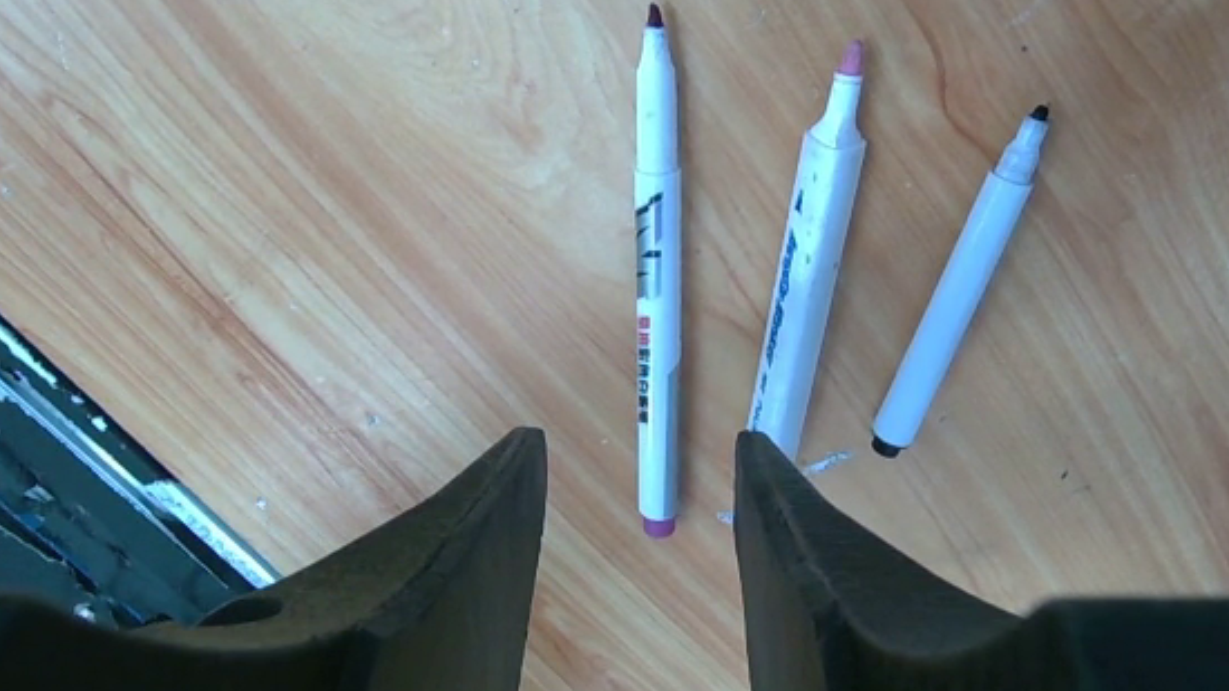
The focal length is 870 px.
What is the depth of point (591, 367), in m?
0.221
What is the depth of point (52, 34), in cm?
20.5
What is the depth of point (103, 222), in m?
0.229
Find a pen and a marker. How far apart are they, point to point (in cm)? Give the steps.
Pen: pixel (660, 177), depth ≈ 18.3 cm
Marker: pixel (1006, 188), depth ≈ 17.1 cm
Gap in the image plane ≈ 6.9 cm
Depth gap = 18.3 − 17.1 = 1.2 cm
Total distance = √(gap in the image plane² + depth gap²) = √(6.9² + 1.2²) = 7.0 cm
